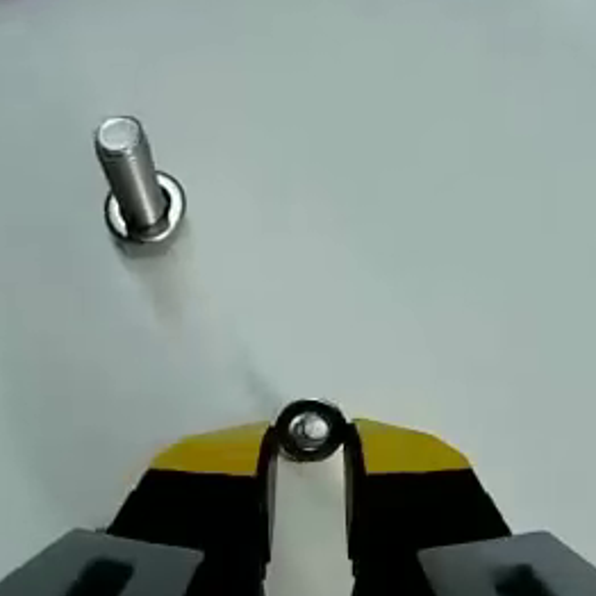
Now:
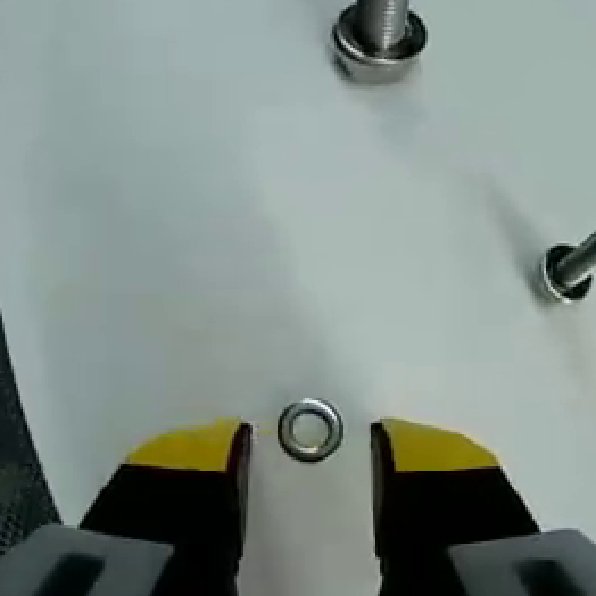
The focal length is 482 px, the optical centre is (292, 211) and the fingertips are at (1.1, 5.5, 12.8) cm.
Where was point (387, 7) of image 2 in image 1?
[139, 195]
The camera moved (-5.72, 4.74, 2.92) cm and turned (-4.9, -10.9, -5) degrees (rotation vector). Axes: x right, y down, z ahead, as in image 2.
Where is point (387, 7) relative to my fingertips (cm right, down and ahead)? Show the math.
Same point in image 1: (139, 195)
Lens distortion: too large to triangulate
Depth by eye ≈ 15.7 cm
Right of the camera ≈ 3.4 cm
Down from the camera ≈ -7.2 cm
From the fingertips = (right, down, depth) - fingertips = (3.4, -7.2, 15.7) - (1.1, 5.5, 12.8) = (2.3, -12.7, 2.9) cm
Between the fingers? no
